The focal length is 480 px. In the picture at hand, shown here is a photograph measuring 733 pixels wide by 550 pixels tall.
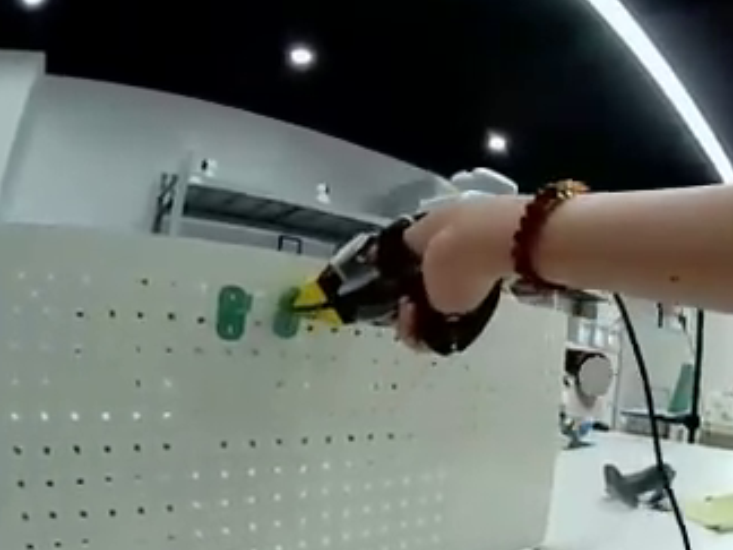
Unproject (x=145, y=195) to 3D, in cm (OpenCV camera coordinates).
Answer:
(-131.2, -53.0, 263.4)

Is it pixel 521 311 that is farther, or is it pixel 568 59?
pixel 568 59

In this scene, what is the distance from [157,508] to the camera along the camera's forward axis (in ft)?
1.092

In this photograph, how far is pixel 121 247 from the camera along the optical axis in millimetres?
343

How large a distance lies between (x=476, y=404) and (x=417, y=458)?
0.107 meters

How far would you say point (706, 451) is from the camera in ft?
4.660

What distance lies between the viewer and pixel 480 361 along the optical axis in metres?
0.556

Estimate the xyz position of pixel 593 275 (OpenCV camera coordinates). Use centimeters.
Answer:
(11.8, -0.4, 23.3)

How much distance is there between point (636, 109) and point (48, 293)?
3841mm

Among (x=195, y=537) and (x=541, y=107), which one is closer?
(x=195, y=537)

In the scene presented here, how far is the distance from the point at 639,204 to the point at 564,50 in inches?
120.60

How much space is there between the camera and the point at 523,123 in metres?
3.649

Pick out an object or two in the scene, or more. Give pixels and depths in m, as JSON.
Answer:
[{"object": "green hook", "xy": [286, 313], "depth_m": 0.420}]

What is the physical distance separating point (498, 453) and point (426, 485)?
128 mm

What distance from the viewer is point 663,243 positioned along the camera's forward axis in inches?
8.04

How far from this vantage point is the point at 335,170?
136.04 inches

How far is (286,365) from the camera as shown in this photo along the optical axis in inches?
16.36

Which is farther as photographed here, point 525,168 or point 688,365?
point 525,168
